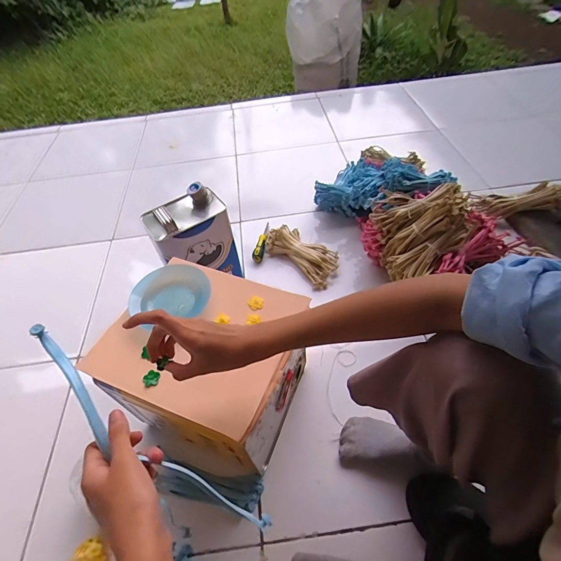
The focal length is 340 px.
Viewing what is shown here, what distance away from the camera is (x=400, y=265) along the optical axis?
2.433 feet

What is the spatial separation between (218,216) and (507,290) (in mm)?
563

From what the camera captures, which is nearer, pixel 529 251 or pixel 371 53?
pixel 529 251

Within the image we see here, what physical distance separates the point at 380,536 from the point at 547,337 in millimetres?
474

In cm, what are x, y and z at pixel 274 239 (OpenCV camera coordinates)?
(-1.5, -11.1, 91.5)

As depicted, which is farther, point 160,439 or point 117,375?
point 160,439

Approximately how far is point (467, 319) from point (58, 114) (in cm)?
248.5

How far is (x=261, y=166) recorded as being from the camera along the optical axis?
4.715 feet

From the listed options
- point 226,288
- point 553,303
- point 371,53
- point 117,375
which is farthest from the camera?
point 371,53

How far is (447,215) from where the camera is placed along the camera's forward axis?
71.0 centimetres

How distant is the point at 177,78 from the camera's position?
217.4cm

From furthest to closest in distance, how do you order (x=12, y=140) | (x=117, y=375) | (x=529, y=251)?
(x=12, y=140) → (x=529, y=251) → (x=117, y=375)

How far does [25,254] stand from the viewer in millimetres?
985

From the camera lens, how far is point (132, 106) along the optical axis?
2.048m

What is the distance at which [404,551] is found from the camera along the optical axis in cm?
52.6

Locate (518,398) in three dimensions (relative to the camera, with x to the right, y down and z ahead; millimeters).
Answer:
(195, 97, 279)

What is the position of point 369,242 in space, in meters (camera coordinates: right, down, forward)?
(0.212, -0.090, 0.815)

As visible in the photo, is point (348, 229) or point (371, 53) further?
point (371, 53)

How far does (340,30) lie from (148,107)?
1.184m

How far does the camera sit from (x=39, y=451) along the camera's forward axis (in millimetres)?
724

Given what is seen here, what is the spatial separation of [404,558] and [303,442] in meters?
0.226

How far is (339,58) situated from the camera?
62.45 inches

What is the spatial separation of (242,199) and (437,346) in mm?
1400
